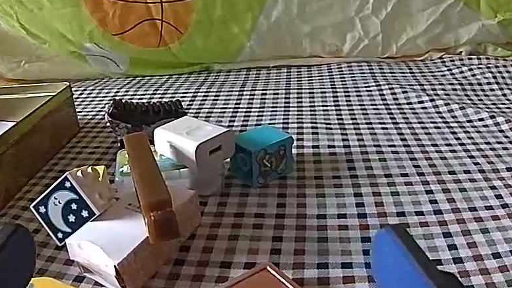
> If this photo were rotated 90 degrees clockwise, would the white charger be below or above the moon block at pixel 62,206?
below
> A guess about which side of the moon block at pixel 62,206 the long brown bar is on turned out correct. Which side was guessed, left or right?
right
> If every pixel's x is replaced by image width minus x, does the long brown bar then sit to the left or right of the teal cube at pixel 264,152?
right
